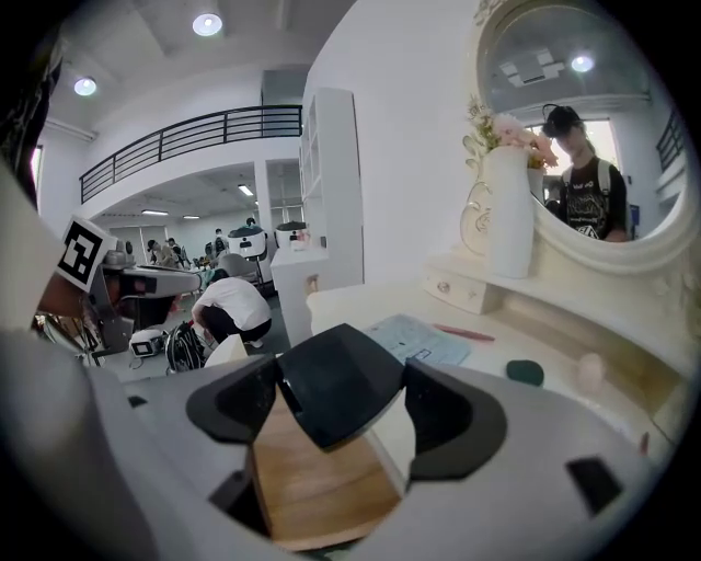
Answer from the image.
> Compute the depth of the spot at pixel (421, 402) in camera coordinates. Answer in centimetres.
8 cm
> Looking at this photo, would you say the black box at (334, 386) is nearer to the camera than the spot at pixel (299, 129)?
yes
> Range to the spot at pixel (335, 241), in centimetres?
101 cm
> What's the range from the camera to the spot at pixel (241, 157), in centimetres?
220 cm
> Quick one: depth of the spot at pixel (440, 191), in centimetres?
43 cm
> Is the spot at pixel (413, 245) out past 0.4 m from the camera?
yes
